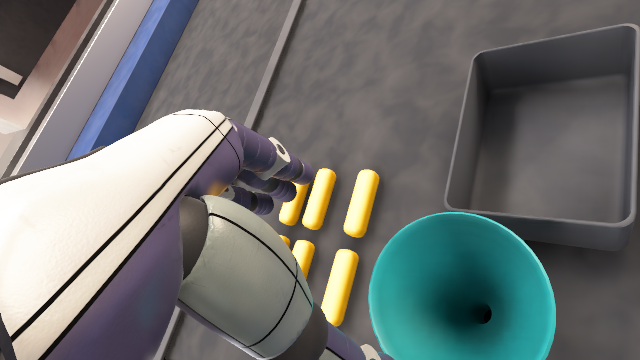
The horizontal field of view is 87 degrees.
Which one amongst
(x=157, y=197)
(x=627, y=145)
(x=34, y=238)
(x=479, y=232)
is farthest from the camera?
(x=627, y=145)

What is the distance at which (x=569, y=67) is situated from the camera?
284mm

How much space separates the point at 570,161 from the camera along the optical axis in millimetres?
273

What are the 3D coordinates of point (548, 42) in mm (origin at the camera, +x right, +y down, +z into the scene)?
(180, -108, 267)

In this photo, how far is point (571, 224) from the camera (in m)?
0.210

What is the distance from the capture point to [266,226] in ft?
0.301

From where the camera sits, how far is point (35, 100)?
2.096 metres

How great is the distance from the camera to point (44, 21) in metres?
1.973

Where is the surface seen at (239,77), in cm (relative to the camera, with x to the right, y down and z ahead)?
(-16.1, -20.5, 68.0)

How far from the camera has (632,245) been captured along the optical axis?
23.4cm

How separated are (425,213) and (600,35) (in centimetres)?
19.1

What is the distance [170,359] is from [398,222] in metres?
0.368

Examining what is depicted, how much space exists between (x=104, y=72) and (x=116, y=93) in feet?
0.504

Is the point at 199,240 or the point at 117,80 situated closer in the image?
the point at 199,240

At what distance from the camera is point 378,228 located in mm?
356

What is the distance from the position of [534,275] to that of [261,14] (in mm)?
739

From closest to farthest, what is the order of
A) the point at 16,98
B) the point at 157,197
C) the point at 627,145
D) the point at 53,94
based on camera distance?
the point at 157,197
the point at 627,145
the point at 16,98
the point at 53,94

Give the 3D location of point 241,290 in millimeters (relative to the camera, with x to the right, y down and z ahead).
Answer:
(-19, 26, 81)

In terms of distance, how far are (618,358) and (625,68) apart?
8.41 inches

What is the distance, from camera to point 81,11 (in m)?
2.258

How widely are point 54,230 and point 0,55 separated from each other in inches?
100.28

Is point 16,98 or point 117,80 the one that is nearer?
point 117,80
